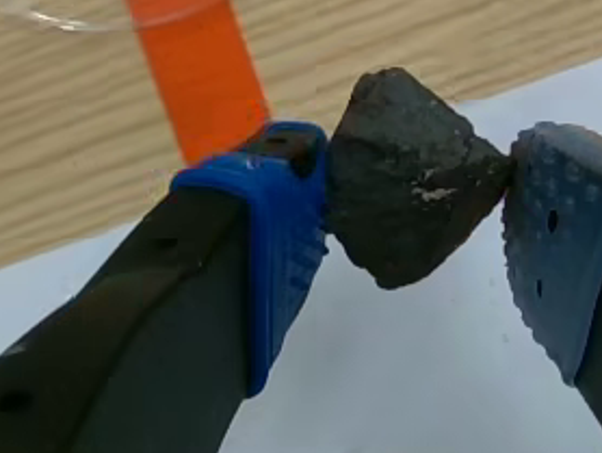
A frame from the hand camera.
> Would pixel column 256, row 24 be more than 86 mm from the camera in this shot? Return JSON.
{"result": true}
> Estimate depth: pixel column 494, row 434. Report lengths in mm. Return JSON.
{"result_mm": 186}
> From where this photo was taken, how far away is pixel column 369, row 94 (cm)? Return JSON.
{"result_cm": 14.6}
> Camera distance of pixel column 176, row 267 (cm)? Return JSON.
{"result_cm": 10.4}
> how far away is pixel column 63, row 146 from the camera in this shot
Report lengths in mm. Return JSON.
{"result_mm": 173}
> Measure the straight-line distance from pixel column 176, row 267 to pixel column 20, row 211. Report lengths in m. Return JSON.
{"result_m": 0.084}
